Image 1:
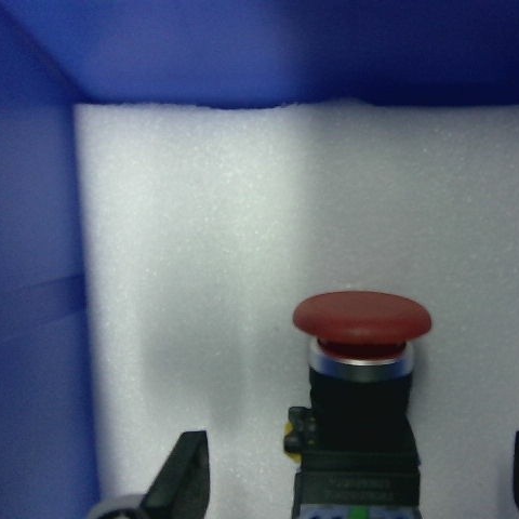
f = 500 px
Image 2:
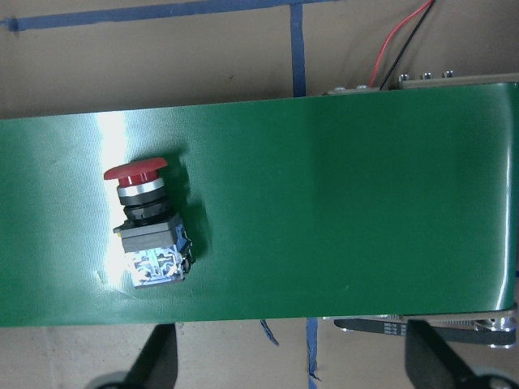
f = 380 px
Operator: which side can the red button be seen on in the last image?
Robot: Left.
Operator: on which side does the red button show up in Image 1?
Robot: Right.
